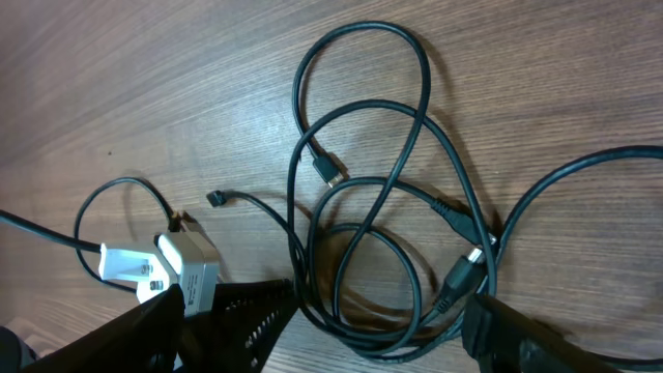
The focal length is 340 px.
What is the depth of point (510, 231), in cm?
20.6
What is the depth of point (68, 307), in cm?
51.1
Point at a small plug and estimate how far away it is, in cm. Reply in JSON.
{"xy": [325, 166], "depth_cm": 26.5}
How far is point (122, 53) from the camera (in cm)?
39.6
